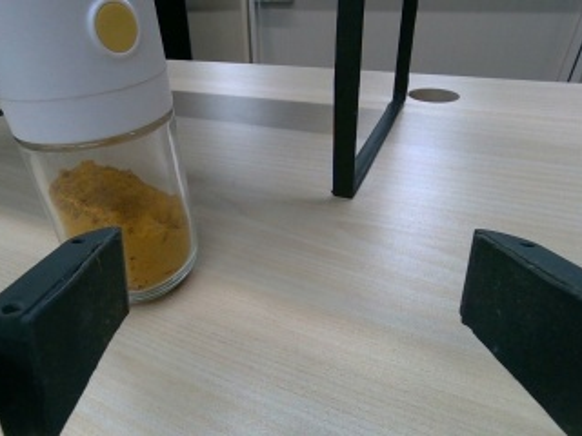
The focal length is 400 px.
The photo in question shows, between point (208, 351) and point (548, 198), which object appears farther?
point (548, 198)

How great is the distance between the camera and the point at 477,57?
117.7 cm

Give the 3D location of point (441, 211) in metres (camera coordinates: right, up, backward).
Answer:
(0.107, 0.005, -0.294)

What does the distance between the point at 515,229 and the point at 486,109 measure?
241mm

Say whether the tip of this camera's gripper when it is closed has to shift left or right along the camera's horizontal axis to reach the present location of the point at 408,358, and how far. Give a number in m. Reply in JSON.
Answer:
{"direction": "right", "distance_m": 0.056}

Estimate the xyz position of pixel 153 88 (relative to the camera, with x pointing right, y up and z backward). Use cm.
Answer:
(-6.1, 5.8, -17.1)

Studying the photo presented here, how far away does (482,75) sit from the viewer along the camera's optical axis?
1.196m

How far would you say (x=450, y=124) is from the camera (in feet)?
1.414

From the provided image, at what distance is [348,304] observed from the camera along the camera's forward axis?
8.61 inches

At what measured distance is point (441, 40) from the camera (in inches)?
46.96

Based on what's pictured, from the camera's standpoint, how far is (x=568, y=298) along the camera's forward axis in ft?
0.241

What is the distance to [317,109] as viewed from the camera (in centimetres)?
48.3

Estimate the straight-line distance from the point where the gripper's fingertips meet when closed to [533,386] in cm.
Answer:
6.3

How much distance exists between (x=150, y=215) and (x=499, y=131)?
14.34 inches

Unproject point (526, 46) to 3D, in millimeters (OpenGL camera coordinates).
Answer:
(628, 461, -1115)

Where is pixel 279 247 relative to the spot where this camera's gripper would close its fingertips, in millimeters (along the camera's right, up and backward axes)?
(-7, -11, -147)

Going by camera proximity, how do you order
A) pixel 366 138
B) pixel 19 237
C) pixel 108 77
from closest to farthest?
pixel 108 77 < pixel 19 237 < pixel 366 138

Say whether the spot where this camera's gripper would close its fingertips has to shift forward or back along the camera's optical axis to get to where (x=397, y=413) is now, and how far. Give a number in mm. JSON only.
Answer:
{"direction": "forward", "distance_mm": 55}

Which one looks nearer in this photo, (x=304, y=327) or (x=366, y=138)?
(x=304, y=327)

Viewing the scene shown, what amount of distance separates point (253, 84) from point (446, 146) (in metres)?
0.307

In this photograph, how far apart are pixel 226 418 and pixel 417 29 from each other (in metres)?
1.284

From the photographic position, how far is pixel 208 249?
25.8 cm

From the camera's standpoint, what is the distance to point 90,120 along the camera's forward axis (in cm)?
15.8

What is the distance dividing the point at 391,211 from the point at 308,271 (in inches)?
3.56

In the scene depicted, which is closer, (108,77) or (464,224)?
(108,77)

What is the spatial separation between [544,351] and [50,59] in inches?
6.89

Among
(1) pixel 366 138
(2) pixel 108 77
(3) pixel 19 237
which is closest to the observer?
(2) pixel 108 77
